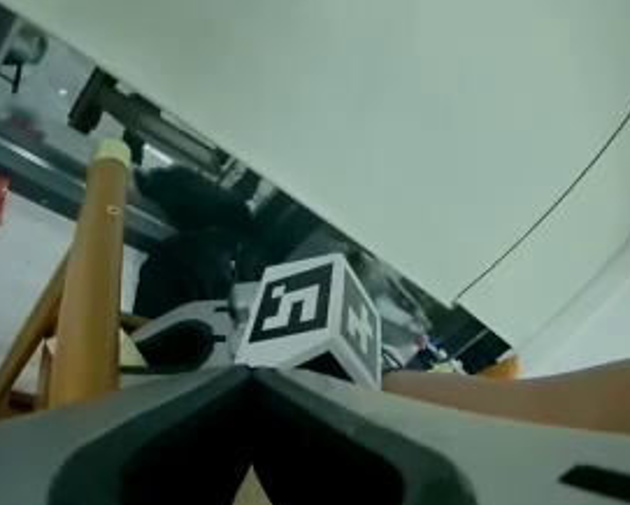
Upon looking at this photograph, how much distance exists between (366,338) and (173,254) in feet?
2.12

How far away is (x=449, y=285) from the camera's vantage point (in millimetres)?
1386

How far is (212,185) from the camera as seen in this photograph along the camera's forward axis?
1007mm

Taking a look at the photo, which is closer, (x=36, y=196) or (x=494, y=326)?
(x=36, y=196)

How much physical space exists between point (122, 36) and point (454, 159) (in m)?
0.84

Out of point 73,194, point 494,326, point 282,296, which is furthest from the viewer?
point 494,326

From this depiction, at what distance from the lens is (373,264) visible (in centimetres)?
198.2

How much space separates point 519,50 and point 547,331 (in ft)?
8.43

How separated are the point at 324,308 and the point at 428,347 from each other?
141.2 centimetres

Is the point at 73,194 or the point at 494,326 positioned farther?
the point at 494,326

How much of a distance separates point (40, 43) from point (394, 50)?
1.23 metres

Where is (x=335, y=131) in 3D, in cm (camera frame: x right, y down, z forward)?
(4.8, -24.8, 70.6)

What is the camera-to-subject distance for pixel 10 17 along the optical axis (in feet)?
1.48

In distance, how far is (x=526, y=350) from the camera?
8.883ft

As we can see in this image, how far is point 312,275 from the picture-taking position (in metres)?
0.22

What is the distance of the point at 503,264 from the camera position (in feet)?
4.89

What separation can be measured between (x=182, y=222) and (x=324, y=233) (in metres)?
0.40

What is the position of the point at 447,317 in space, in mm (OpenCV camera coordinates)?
(905, 450, 2425)

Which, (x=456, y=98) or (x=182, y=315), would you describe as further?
(x=456, y=98)

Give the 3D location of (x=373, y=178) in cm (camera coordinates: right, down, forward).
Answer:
(14.1, -17.5, 83.6)

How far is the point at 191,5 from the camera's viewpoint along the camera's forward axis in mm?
439

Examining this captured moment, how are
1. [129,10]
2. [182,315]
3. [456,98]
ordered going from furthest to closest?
[456,98], [129,10], [182,315]

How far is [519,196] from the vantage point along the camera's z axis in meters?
1.20
